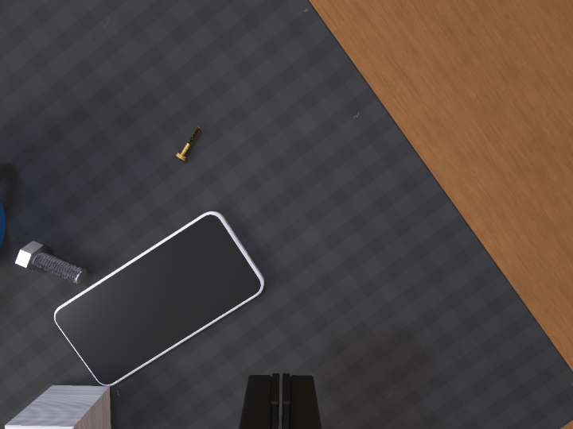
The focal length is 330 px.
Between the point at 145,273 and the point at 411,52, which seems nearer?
the point at 145,273

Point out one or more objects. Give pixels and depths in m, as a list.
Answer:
- phone (160, 299): 0.249 m
- bolt (187, 145): 0.242 m

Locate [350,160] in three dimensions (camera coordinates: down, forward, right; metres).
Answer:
(-0.041, 0.248, 0.049)

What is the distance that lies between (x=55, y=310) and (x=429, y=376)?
30.2cm

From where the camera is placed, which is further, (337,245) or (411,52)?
(411,52)

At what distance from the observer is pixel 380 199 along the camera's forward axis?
9.85 inches

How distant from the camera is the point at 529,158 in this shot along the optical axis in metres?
1.124

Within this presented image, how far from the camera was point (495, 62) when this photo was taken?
1097 millimetres

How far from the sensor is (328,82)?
0.243 m

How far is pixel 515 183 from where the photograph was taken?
3.711 feet

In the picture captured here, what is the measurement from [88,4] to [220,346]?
27.6cm

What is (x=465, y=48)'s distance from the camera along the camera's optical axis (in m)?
1.094

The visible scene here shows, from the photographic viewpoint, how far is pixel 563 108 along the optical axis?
1.109m

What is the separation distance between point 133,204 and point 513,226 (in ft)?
4.192

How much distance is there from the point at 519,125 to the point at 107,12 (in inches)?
50.50

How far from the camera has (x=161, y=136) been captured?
24.7cm

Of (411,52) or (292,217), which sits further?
(411,52)

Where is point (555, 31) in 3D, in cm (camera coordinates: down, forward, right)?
(-61.1, 108.8, 89.4)
